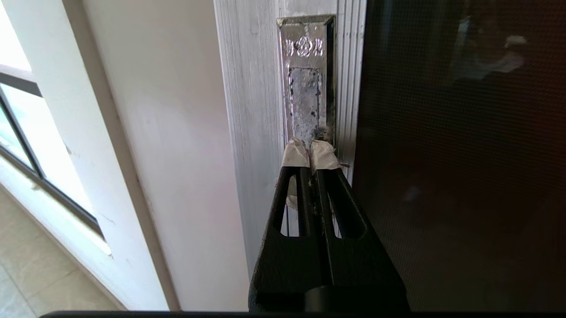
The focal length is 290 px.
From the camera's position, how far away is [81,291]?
162.5 centimetres

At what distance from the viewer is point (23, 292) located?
1.661 meters

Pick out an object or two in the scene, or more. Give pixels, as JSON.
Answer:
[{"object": "latch plate", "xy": [307, 79]}]

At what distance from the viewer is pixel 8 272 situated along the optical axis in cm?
178.2
